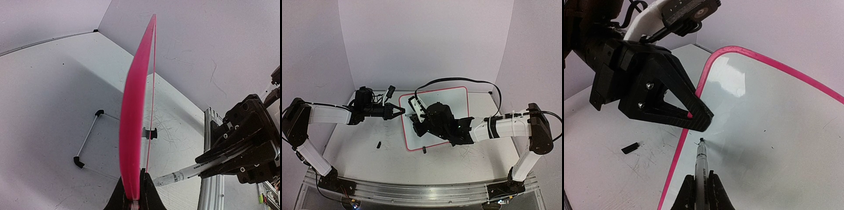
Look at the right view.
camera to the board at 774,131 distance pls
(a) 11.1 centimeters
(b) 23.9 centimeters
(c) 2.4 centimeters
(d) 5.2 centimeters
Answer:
(a) 11.1 centimeters
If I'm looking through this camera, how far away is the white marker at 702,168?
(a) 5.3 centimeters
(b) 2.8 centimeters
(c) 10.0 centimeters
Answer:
(c) 10.0 centimeters
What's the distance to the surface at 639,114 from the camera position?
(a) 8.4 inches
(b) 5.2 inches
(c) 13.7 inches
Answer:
(b) 5.2 inches
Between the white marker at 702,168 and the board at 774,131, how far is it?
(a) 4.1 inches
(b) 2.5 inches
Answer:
(b) 2.5 inches
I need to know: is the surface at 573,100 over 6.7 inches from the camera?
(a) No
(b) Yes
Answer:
(b) Yes
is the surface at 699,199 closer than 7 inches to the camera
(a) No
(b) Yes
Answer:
(b) Yes
